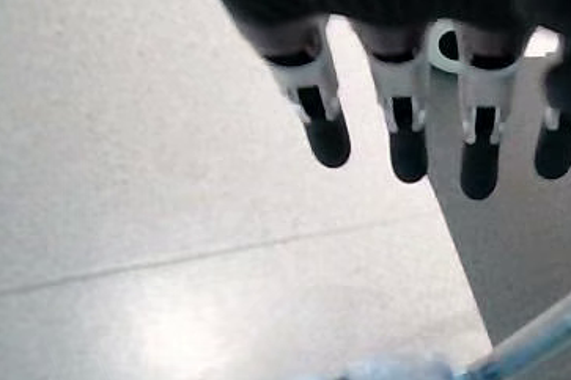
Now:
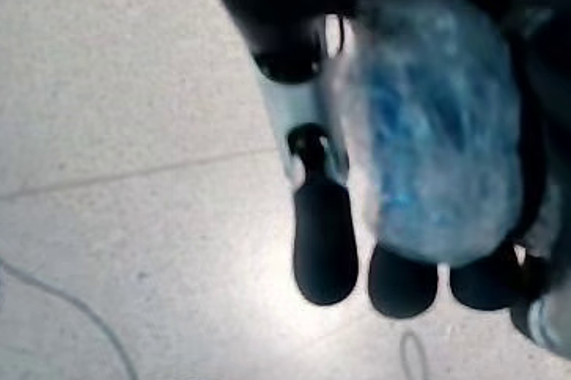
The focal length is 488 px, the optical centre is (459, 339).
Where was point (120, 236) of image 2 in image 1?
out of view
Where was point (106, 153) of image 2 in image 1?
out of view
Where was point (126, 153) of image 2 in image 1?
[2, 273]
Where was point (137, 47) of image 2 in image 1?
[18, 173]
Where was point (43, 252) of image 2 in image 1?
out of view
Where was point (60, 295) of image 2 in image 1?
out of view
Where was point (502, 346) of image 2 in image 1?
out of view
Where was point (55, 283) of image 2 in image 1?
out of view
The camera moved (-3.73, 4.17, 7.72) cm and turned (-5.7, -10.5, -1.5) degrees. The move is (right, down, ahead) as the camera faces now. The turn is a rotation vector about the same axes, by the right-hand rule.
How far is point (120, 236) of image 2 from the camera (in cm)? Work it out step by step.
Same point in image 1: out of view, so can't triangulate
Depth by eye ~ 38.4 cm
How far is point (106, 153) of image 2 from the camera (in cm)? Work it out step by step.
Same point in image 1: out of view, so can't triangulate
Depth by eye ~ 39.7 cm
